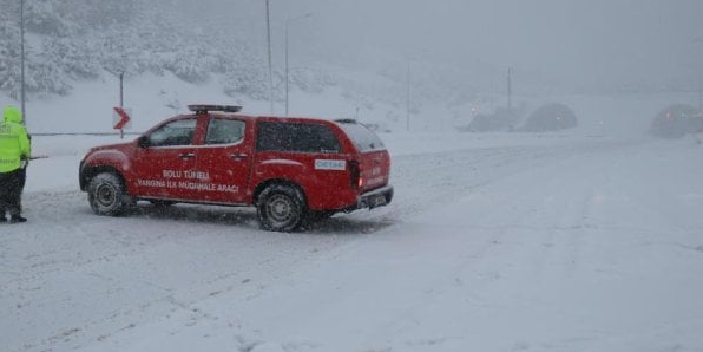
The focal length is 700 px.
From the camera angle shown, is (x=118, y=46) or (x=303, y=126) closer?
(x=303, y=126)

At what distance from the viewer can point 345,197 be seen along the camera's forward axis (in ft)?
32.6

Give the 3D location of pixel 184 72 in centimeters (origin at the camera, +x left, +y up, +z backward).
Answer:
(1342, 829, -5575)

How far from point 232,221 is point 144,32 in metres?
57.6

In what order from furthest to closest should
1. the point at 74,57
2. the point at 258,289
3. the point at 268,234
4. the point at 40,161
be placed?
the point at 74,57 > the point at 40,161 > the point at 268,234 > the point at 258,289

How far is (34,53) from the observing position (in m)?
46.3

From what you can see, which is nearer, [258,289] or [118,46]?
[258,289]

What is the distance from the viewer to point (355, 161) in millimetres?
9947

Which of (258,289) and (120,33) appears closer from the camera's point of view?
(258,289)

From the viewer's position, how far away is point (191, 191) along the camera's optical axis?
10.7m

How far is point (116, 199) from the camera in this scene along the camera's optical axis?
1105 centimetres

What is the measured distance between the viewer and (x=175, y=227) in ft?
34.0

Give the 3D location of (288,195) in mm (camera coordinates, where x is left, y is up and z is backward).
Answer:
(923, -284, -10184)

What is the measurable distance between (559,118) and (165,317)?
76254 millimetres

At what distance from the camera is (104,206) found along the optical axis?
1120cm

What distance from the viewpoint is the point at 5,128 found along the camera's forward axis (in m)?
10.5

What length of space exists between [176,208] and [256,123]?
9.43 feet

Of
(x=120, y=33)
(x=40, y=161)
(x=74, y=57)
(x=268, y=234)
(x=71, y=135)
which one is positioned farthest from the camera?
(x=120, y=33)

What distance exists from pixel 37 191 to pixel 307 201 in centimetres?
757

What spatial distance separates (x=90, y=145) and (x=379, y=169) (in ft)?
73.1

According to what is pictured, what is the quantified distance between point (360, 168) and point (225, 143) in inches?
85.6

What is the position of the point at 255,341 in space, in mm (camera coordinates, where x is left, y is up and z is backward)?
(721, -1241, -5235)

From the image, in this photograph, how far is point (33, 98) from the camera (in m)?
43.1
